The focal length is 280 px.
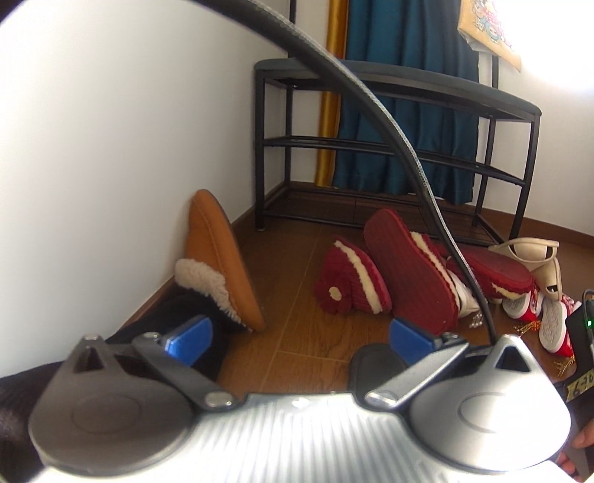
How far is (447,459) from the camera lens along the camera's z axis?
0.036 m

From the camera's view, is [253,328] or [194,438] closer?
[194,438]

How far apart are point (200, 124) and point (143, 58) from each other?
0.192m

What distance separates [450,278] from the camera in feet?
1.348

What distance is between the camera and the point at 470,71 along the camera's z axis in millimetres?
724

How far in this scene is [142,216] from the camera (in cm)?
35.3

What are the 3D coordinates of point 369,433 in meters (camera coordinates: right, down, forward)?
(0.015, 0.038, 0.048)

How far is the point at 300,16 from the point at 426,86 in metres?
0.619

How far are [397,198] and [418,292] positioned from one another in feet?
2.100

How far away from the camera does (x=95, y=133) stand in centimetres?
23.7

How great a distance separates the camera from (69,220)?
8.89 inches

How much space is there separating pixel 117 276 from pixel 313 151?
0.887 meters

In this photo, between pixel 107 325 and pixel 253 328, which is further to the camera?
pixel 253 328

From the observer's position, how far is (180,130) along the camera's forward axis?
15.90 inches

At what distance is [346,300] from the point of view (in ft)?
1.536

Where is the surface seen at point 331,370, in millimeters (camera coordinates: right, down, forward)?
(47, 170, 374)

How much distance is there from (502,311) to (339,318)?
38.3cm

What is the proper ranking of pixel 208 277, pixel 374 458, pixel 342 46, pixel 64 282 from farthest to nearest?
1. pixel 342 46
2. pixel 208 277
3. pixel 64 282
4. pixel 374 458

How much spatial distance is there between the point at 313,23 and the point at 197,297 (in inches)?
40.38

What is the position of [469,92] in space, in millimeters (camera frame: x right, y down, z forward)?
(428, -400, 510)

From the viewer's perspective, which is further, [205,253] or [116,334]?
[205,253]

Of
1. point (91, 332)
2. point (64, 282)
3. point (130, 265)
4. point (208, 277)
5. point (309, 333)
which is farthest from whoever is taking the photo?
point (309, 333)

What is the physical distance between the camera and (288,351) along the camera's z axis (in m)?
0.405
